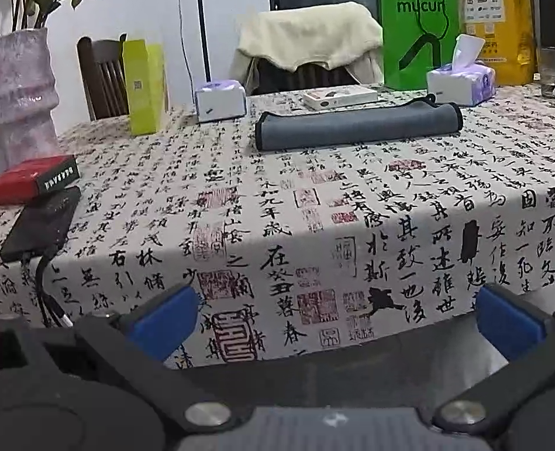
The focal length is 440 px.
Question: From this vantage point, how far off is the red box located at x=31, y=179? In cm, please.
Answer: About 51.0 cm.

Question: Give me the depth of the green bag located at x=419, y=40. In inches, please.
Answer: About 36.0 in from the camera.

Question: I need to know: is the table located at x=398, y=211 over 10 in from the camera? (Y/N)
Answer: Y.

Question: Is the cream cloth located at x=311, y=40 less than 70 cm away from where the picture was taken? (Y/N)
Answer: N.

